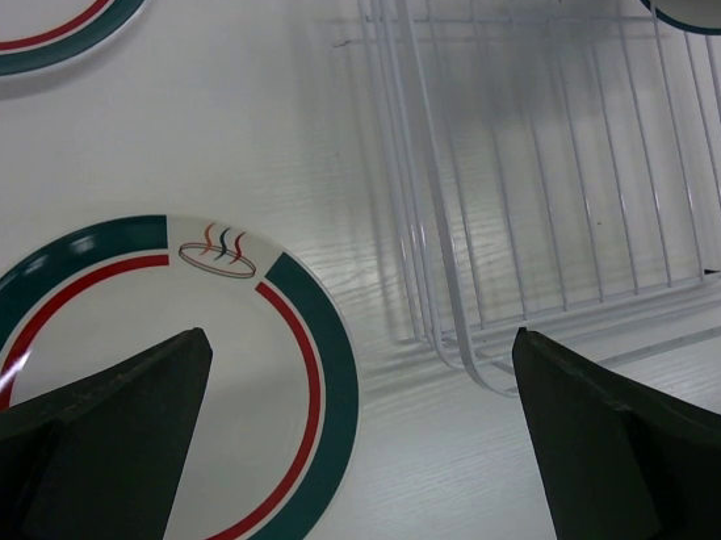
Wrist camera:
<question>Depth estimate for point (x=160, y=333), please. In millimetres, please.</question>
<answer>The depth is 277 millimetres.</answer>
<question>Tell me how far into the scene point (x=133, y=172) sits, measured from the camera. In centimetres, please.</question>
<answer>It's 28.3 centimetres away.</answer>
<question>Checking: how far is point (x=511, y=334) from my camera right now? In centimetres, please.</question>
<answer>Approximately 33.2 centimetres.</answer>
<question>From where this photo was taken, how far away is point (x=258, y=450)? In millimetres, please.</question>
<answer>283 millimetres, roughly.</answer>
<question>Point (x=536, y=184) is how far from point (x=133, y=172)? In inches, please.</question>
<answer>Roughly 10.0 inches.</answer>
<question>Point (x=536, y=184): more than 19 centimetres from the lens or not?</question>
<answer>yes</answer>
